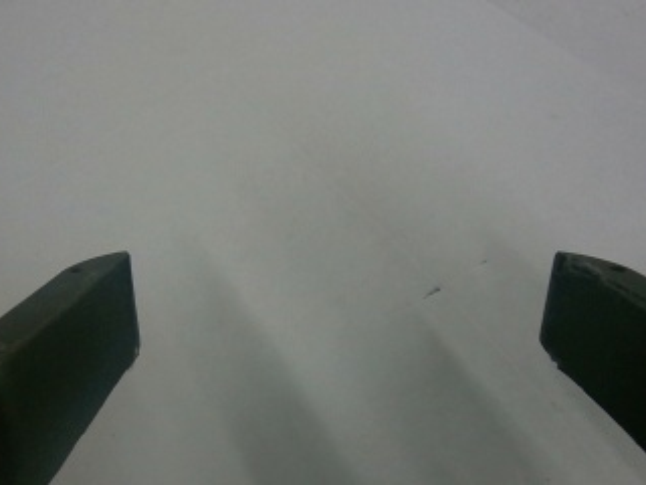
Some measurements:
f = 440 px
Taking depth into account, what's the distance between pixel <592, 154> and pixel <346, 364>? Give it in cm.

11.1

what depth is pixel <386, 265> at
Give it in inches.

5.4

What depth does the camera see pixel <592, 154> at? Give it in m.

0.154

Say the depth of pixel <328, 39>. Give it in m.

0.183

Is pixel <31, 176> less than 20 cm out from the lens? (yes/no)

yes

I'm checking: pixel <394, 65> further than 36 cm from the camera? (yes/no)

no

